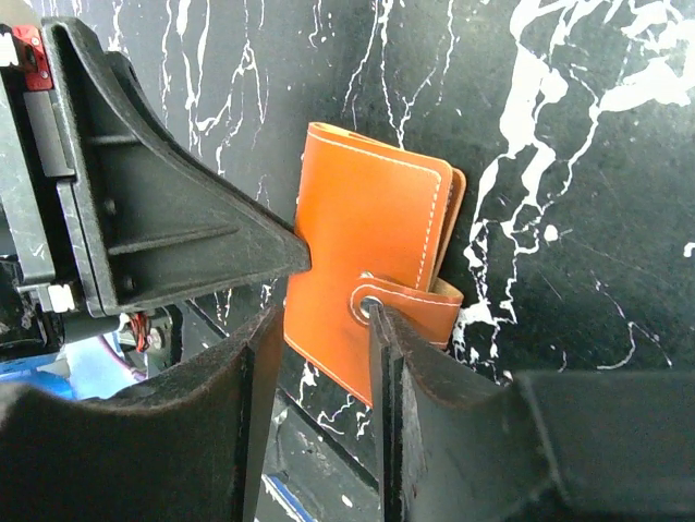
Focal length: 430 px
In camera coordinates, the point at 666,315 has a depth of 11.6 centimeters.
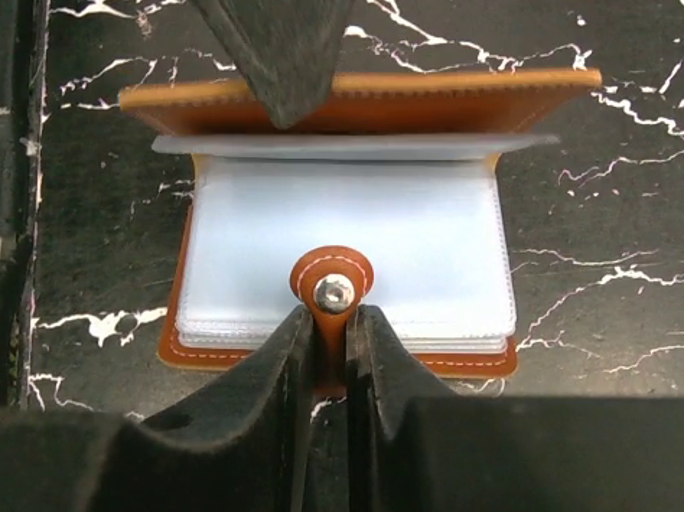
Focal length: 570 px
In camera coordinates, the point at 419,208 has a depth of 15.8 centimeters.
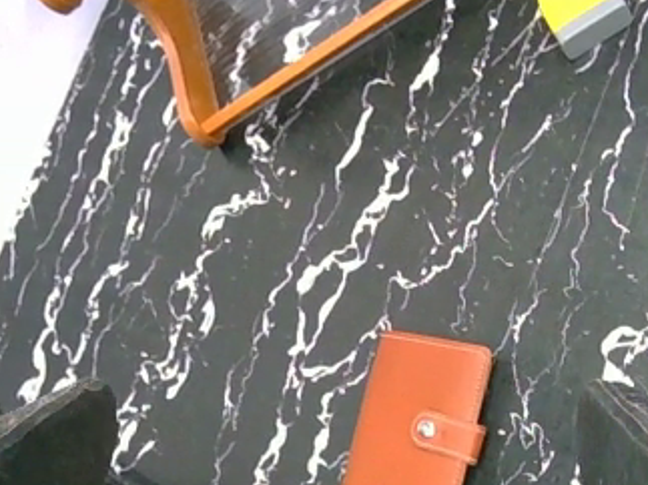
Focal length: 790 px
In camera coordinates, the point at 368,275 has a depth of 51.4 centimeters.
